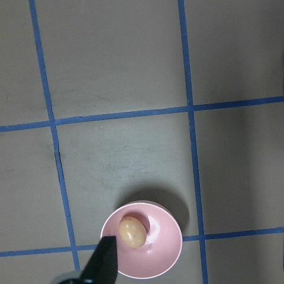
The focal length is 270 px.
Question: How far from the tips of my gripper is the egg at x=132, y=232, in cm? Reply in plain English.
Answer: About 33.1 centimeters.

